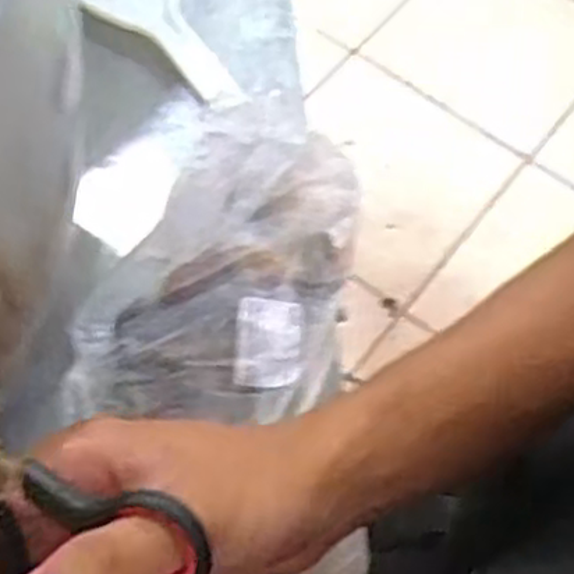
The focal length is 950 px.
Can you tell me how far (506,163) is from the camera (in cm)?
173.9

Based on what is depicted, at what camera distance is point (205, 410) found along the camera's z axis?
586mm

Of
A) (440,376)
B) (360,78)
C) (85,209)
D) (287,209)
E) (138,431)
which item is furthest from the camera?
(360,78)

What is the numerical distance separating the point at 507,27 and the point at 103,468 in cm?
178.2

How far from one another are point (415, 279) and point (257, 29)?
3.152ft

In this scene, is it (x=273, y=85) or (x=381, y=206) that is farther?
(x=381, y=206)

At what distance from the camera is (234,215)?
0.580 m

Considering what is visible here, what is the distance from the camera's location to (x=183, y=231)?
0.551 meters

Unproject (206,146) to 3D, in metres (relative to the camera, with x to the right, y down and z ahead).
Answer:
(-0.045, -0.078, 0.523)

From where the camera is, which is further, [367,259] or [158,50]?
[367,259]

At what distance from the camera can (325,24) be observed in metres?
1.877

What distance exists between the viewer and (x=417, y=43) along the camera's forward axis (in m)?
1.905

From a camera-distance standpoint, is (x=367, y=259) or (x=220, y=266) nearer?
(x=220, y=266)

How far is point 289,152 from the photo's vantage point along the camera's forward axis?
605 mm

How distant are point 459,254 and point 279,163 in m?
1.074

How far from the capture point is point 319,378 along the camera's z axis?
62.9 cm

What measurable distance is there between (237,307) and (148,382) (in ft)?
0.243

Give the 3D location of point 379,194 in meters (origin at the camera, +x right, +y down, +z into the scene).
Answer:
(0.165, -0.167, 1.712)

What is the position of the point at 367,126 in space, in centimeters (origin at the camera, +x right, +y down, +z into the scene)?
(14.6, -29.7, 175.0)

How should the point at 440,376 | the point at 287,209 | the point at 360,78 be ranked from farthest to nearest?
1. the point at 360,78
2. the point at 287,209
3. the point at 440,376

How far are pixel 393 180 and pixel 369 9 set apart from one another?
434 mm

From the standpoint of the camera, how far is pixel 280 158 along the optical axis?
604 mm

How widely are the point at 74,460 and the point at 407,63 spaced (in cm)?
168.2
